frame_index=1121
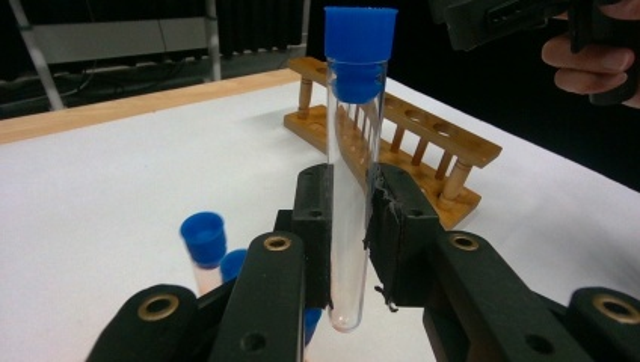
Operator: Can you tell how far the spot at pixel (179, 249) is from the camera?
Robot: 0.256 meters
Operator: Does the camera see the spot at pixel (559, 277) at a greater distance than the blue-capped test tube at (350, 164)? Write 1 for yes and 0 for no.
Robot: 1
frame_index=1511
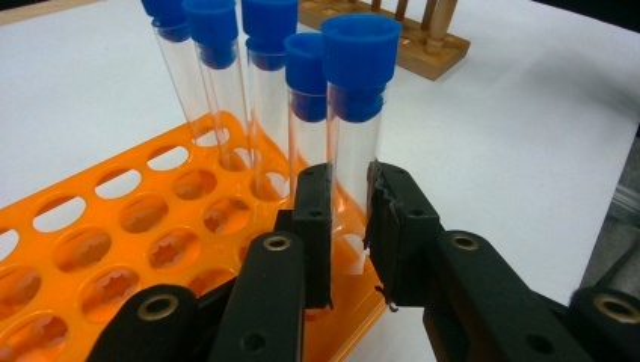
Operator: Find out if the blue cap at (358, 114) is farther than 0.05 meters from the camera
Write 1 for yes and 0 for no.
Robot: 1
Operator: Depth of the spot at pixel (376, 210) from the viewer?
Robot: 0.091 meters
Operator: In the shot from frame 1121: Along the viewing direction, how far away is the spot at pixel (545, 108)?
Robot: 0.827 meters
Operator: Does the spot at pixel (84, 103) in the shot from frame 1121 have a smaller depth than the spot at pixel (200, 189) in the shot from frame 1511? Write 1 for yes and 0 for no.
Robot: 0
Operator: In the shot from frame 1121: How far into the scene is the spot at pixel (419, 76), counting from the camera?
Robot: 1.104 meters
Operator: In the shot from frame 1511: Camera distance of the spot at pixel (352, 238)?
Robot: 0.090 meters
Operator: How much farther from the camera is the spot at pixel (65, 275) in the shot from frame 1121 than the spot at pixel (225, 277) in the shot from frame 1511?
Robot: 0.115 meters
